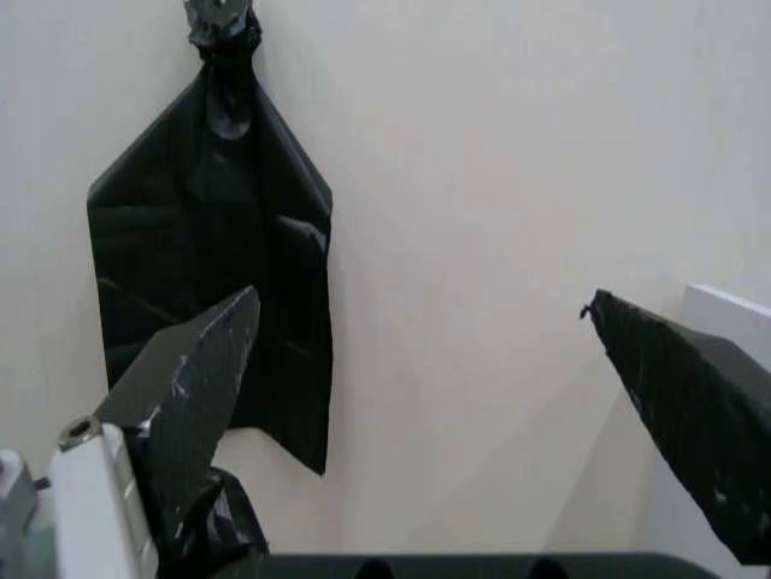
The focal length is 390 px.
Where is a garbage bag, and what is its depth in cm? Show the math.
Location: (212, 208)
Edges: (92, 237), (329, 237)
Size in pixels = 329 - 92 = 237 px
Actual size: about 26.0 cm
Distance from the camera = focal length * actual size / size in pixels = 390 * 26.0 / 237 = 42.8 cm
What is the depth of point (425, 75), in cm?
46.7
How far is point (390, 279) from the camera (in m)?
0.511
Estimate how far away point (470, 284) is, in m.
0.513
